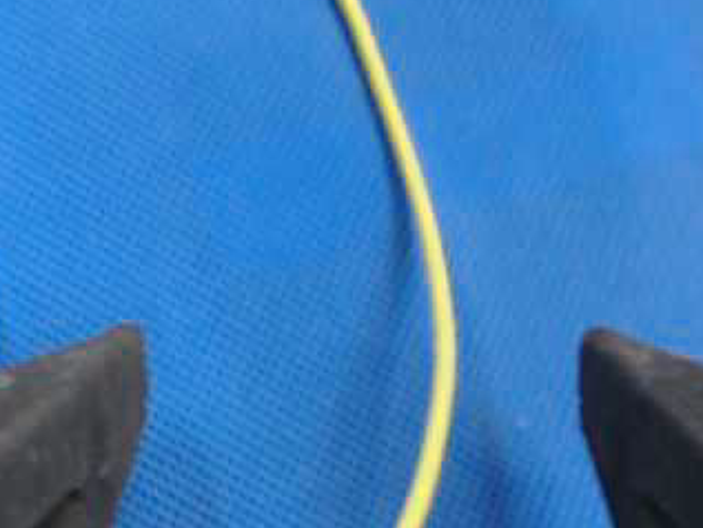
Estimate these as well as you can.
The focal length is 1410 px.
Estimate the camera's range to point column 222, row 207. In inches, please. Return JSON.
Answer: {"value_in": 6}
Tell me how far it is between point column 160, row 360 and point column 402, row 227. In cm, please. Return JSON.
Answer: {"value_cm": 3}
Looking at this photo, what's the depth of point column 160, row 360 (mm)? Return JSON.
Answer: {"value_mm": 145}
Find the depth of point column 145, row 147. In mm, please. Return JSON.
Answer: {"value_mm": 152}
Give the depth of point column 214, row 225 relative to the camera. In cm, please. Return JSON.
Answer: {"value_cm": 15}
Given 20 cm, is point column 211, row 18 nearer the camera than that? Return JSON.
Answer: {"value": true}
